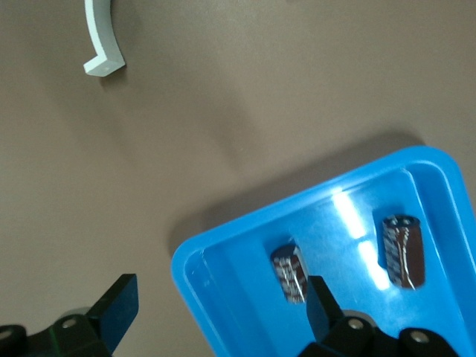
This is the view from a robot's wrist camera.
**Question:** Sweeping the gripper from the image's left edge toward its right edge, which object does it meet first, the dark brown capacitor near (402,232) or the white curved bracket near (108,61)?
**Answer:** the white curved bracket

**Question:** Picture a shutter sliding down over the image from the top. Which gets covered first: the white curved bracket near (108,61) or the dark brown capacitor near (402,232)?
**Answer:** the white curved bracket

**Question:** Were the dark brown capacitor near (402,232) and the white curved bracket near (108,61) swapped, would the camera then see the dark brown capacitor near (402,232) to the left or right of the white curved bracket near (108,61)?
**Answer:** left

**Question:** For a loop over y counting up from 0 in top-left-origin pixel coordinates, which is reached first, the white curved bracket near (108,61) or the dark brown capacitor near (402,232)?
**Answer:** the white curved bracket

